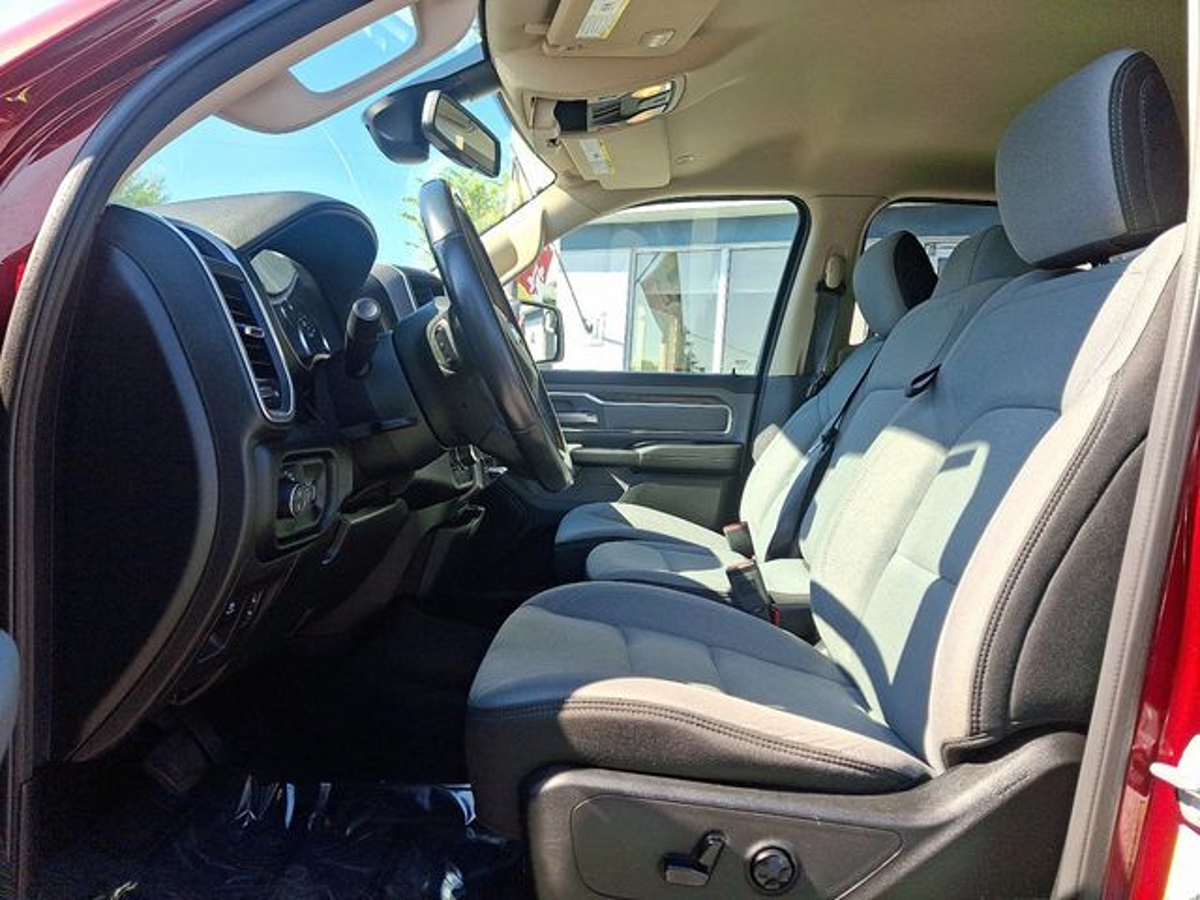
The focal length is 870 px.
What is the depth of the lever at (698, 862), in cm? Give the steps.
Edge pixels: (662, 876), (726, 841)
Physical size: about 6.0 cm
Apparent size = sqrt((726 - 662)^2 + (876 - 841)^2) = 73 px
Depth = focal length * physical size / apparent size = 870 * 6.0 / 73 = 71.5 cm
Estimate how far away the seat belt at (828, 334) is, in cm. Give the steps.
Edge pixels: (836, 252), (814, 394)
Physical size: about 36.0 cm
Apparent size = sqrt((836 - 814)^2 + (394 - 252)^2) = 144 px
Depth = focal length * physical size / apparent size = 870 * 36.0 / 144 = 217.5 cm
